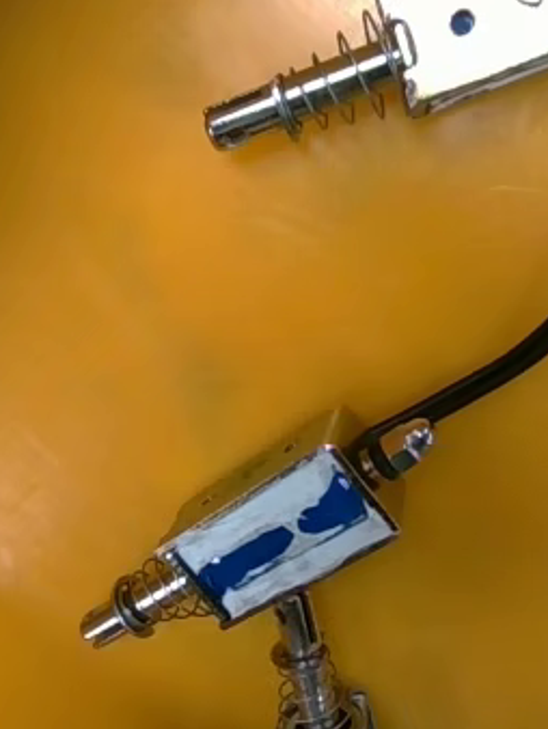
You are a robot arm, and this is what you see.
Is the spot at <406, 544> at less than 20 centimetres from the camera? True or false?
true

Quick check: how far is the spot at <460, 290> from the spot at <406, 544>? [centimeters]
3.8 centimetres

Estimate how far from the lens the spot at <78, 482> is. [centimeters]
12.8 centimetres

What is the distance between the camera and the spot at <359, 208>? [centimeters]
11.3 centimetres

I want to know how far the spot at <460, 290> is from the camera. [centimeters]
11.3 centimetres

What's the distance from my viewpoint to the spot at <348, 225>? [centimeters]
11.4 centimetres

